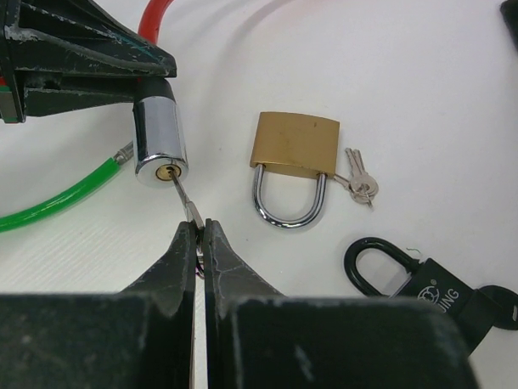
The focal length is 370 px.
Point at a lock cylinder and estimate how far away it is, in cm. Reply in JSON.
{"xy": [160, 155], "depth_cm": 16.8}
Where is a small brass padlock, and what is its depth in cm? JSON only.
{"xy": [295, 138], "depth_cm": 29.8}
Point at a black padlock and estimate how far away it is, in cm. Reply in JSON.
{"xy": [491, 306], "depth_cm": 22.1}
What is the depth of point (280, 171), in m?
0.299
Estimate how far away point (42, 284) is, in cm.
28.3
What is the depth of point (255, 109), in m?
0.334
